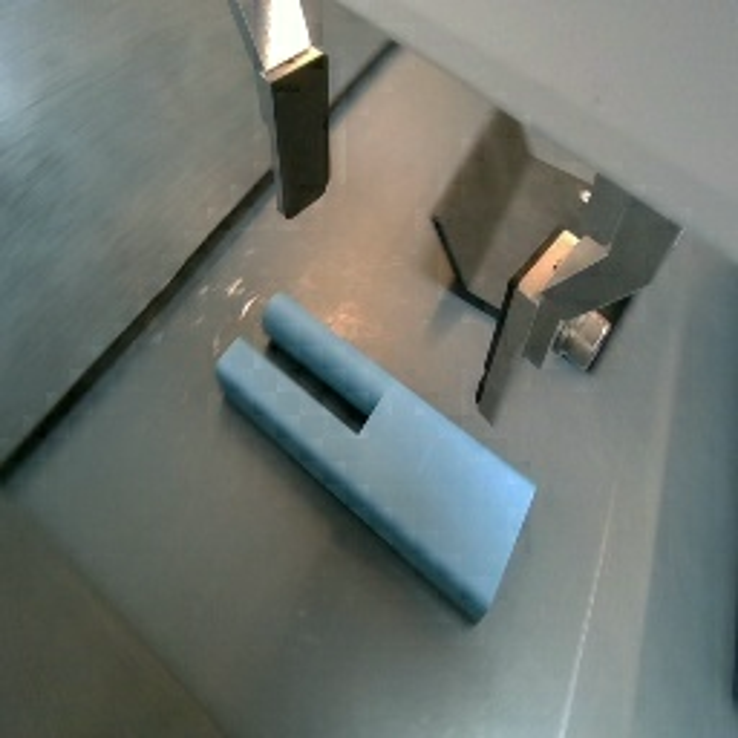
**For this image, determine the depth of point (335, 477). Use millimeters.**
I'd say 201 millimeters.

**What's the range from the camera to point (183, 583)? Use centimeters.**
Depth: 19.5 centimeters.

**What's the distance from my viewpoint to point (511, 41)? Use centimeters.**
I'd estimate 6.3 centimeters.

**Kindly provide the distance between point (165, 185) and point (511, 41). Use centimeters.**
I get 24.7 centimeters.

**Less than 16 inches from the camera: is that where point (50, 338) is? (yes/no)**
yes

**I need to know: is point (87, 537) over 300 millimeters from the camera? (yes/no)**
no

